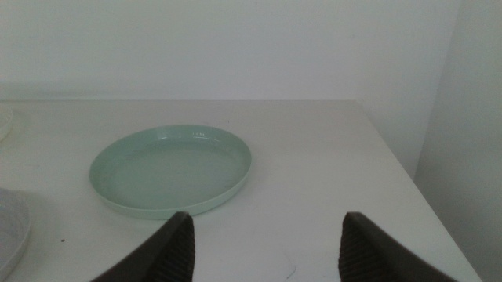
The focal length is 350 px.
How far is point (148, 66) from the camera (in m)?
0.617
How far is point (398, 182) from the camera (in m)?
0.427
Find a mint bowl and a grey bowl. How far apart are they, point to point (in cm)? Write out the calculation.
Mint bowl: pixel (170, 170), depth ~ 44.5 cm
Grey bowl: pixel (12, 227), depth ~ 35.2 cm
Offset across the image ~ 14.4 cm
Depth offset = 44.5 - 35.2 = 9.3 cm
Distance = sqrt(offset across the image**2 + depth offset**2) = sqrt(14.4**2 + 9.3**2) = 17.1 cm
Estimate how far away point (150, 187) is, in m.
0.414
